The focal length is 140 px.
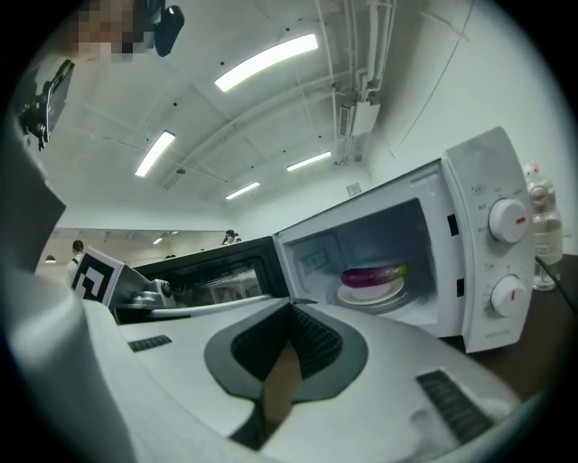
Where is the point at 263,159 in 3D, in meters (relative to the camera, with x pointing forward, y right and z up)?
(3.427, -0.729, 1.885)

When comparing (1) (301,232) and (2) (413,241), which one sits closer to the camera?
(1) (301,232)

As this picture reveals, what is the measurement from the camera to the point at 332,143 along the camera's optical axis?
321.2cm

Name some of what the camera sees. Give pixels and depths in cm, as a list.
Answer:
- white plate (370, 294): 24.5 cm
- purple eggplant (372, 275): 26.6 cm

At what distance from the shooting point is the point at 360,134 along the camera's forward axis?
246.2 centimetres

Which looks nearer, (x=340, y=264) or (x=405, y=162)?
(x=340, y=264)

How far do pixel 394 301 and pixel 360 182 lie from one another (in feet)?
14.410

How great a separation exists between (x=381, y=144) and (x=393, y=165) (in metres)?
0.581

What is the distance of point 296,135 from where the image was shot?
2871 mm

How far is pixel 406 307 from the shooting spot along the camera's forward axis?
0.553 ft

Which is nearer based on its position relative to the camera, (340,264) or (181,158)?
(340,264)

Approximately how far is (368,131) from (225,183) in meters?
4.118

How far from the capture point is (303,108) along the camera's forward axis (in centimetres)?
213.8

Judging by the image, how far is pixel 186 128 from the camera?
1887 millimetres

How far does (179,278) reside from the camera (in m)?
0.211

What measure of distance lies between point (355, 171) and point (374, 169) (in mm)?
667

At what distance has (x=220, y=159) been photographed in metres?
2.907

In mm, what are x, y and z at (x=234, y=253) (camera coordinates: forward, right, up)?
(274, -118, -52)
